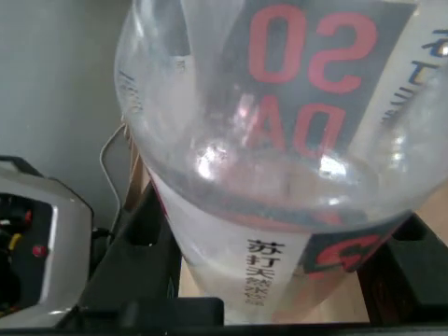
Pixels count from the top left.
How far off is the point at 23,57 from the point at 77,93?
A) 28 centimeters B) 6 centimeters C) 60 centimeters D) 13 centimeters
A)
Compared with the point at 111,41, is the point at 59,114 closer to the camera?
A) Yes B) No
A)
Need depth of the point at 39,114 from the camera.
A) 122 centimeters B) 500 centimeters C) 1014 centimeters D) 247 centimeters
A)
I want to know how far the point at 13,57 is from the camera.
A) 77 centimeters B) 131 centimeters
B)
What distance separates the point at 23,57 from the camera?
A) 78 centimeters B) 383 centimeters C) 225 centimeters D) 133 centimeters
D)
